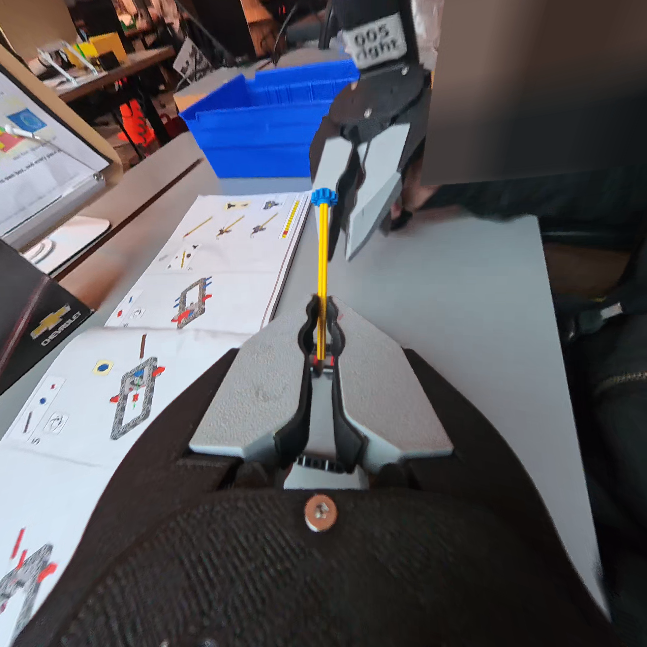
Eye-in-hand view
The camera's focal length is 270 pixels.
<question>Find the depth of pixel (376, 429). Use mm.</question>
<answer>69 millimeters.</answer>
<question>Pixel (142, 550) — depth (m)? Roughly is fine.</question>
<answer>0.05 meters.</answer>
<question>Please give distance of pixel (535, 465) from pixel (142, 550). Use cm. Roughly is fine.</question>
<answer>21 centimeters.</answer>
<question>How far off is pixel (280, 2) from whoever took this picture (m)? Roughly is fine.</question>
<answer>0.92 meters.</answer>
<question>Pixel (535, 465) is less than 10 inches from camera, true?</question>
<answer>Yes.</answer>
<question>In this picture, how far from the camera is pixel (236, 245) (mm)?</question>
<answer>355 millimeters.</answer>
